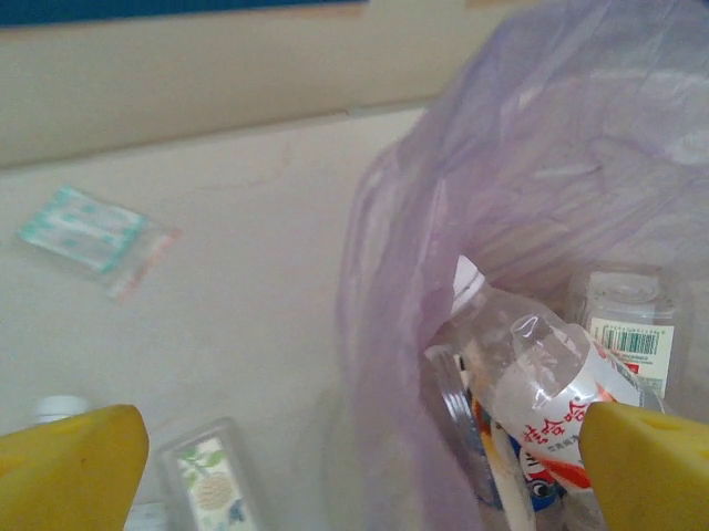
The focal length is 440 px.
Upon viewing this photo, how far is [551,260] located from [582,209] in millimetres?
36

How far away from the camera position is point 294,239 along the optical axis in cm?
44.8

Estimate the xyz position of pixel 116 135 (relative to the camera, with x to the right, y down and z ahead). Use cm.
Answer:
(-25.9, -14.1, 46.9)

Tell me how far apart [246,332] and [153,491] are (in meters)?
0.140

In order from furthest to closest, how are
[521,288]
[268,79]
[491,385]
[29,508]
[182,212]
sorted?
1. [268,79]
2. [182,212]
3. [521,288]
4. [491,385]
5. [29,508]

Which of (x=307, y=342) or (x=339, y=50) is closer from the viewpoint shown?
(x=307, y=342)

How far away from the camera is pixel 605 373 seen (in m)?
0.195

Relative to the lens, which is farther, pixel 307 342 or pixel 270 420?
pixel 307 342

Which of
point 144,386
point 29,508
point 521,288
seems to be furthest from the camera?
point 144,386

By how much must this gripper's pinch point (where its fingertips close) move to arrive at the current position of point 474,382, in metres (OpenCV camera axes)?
(0.059, 0.025, 0.127)

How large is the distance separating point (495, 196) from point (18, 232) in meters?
0.426

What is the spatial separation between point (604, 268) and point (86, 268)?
413mm

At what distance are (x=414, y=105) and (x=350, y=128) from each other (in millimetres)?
113

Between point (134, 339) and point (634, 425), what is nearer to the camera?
point (634, 425)

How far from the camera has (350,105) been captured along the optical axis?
573 millimetres

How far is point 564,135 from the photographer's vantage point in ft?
0.591

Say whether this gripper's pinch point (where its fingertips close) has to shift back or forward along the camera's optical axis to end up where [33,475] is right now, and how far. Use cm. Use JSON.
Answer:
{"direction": "back", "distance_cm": 2.9}

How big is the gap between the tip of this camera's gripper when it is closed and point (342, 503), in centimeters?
29.4

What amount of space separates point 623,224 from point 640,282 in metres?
0.037

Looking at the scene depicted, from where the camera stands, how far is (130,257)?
15.97 inches

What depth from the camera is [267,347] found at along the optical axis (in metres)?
0.391

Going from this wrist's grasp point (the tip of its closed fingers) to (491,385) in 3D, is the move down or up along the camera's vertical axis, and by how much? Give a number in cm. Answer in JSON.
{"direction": "down", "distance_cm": 2.4}

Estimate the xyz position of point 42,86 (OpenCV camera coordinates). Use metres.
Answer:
(-0.285, -0.163, 0.394)

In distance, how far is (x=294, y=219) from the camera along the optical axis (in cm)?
46.0

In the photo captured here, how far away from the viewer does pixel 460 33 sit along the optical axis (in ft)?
1.763

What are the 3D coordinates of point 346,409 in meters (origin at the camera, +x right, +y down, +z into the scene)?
(-0.008, 0.126, 0.378)

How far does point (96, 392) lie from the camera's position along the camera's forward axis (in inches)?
13.76
